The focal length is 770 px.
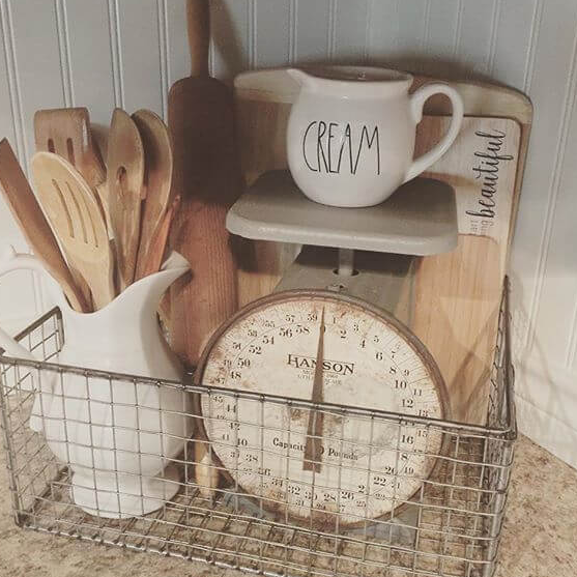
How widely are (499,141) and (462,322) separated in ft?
0.71

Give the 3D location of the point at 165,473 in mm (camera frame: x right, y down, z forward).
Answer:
(-134, 202, 836)

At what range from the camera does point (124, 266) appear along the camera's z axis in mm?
737

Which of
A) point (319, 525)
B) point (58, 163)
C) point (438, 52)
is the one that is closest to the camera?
point (58, 163)

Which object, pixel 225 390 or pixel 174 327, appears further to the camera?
pixel 174 327

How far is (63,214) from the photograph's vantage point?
696mm

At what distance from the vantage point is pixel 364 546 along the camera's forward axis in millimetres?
768

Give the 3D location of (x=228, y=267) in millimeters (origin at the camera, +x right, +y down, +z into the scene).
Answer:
(-71, -24, 910)

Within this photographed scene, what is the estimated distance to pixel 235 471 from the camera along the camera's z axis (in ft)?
2.54

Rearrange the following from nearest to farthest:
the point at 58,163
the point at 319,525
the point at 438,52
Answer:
the point at 58,163, the point at 319,525, the point at 438,52

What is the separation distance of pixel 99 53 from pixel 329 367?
1.51 ft

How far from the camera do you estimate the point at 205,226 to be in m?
0.89

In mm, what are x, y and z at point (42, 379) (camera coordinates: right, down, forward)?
(-241, 89, 754)

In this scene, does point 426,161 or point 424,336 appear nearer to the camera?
point 426,161

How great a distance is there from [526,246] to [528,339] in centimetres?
11

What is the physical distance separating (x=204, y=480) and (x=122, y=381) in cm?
16

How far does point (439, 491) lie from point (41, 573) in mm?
423

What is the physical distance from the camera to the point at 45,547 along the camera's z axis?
76 cm

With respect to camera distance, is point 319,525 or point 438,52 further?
point 438,52

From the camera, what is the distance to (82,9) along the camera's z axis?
0.87 meters

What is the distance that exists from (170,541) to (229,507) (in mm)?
85

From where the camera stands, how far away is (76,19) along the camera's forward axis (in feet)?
2.87

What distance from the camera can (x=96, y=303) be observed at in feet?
2.43
